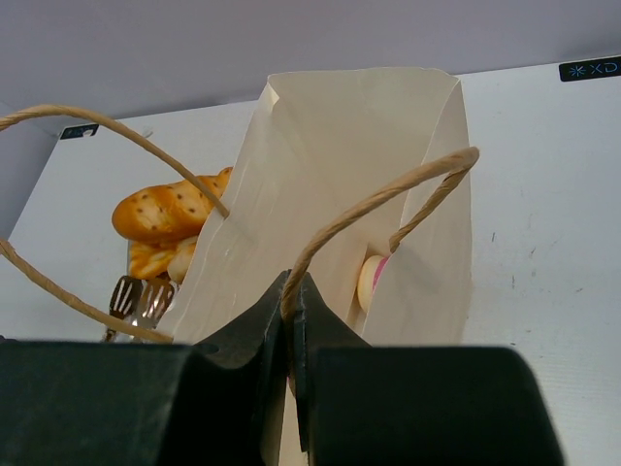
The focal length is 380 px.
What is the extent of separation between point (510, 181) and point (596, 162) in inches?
3.80

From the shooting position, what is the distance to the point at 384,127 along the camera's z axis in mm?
228

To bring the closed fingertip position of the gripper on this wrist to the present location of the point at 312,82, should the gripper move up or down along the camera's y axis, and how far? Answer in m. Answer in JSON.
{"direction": "up", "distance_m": 0.109}

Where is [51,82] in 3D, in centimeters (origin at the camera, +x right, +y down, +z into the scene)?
(-51.5, -31.2, 74.7)

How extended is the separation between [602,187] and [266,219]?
0.421 m

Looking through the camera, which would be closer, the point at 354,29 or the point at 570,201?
the point at 570,201

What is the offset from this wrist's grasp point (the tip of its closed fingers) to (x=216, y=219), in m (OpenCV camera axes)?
(-0.047, -0.027, 0.067)

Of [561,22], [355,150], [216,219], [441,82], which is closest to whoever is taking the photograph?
[441,82]

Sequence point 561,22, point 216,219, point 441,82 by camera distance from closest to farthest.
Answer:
point 441,82, point 216,219, point 561,22

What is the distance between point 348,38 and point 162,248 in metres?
0.421

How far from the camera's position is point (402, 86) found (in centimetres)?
20.7

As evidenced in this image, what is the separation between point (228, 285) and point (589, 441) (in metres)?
0.369

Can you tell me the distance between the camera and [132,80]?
711mm

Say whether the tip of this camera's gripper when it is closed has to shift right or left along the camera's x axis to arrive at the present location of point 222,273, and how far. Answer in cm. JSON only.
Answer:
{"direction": "left", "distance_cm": 4.4}

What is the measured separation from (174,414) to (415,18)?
59.7 centimetres

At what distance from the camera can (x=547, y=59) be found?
0.533m

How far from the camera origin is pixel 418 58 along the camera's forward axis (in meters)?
0.569

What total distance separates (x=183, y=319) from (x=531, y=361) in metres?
0.362

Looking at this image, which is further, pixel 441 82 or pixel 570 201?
pixel 570 201

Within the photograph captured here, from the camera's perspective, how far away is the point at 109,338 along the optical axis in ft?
1.858

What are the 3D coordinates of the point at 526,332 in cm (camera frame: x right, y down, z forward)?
(23.1, 10.0, 40.3)

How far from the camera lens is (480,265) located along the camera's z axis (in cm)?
44.7

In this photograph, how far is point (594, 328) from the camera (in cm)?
38.5

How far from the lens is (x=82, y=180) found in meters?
0.767

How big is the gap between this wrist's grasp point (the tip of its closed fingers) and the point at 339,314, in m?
0.261

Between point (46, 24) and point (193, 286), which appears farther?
point (46, 24)

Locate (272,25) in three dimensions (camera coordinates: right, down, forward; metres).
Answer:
(-0.057, -0.316, 0.560)
